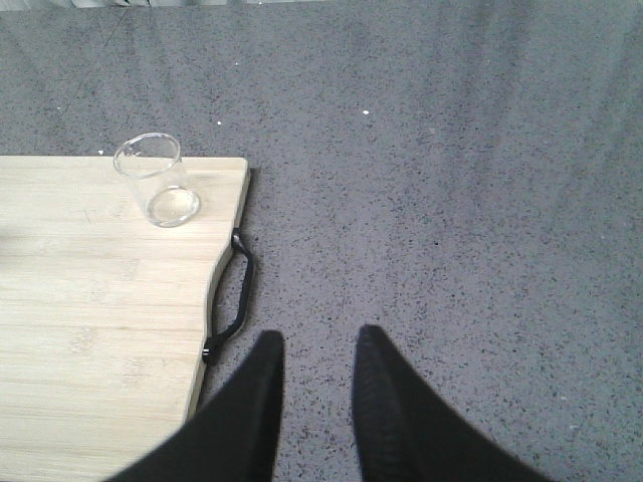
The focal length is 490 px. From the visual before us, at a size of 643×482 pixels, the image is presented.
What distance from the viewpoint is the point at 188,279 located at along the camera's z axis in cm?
36.5

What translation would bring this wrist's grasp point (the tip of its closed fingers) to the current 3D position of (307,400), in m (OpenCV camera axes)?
(-0.012, 0.078, 0.202)

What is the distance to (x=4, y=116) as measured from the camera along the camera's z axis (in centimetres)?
54.0

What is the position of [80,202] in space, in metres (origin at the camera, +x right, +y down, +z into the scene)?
(-0.209, -0.024, 0.425)

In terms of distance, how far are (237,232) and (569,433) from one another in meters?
0.27

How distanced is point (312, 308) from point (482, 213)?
166 mm

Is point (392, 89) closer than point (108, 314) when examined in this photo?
No

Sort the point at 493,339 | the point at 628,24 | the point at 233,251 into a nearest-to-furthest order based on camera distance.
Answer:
the point at 493,339 < the point at 233,251 < the point at 628,24

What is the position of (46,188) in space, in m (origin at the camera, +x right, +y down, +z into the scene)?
(-0.246, -0.037, 0.438)

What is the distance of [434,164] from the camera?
0.45m

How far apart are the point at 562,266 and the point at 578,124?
0.18 meters

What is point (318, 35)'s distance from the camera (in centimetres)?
61.4

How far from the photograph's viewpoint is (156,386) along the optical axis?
31.3 centimetres

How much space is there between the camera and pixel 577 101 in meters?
0.50

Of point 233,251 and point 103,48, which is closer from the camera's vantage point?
point 233,251

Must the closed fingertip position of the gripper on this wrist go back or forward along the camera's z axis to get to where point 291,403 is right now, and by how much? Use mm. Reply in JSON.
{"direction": "forward", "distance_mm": 201}

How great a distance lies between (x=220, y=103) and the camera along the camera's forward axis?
0.53 meters

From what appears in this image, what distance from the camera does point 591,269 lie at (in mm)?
372

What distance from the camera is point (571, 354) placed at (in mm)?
329

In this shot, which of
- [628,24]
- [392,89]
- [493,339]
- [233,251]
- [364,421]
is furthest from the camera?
[628,24]

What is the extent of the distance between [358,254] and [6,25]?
24.36 inches

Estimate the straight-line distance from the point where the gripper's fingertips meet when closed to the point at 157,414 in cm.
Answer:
22.5

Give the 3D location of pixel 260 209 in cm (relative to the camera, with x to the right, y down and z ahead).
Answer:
(-5.7, -1.9, 43.0)

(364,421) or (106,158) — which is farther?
(106,158)

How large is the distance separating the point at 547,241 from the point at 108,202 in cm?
36.3

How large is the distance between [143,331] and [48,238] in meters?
0.13

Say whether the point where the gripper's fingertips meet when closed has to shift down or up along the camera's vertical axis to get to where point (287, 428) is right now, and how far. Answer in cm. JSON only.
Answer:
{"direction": "down", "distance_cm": 9.1}
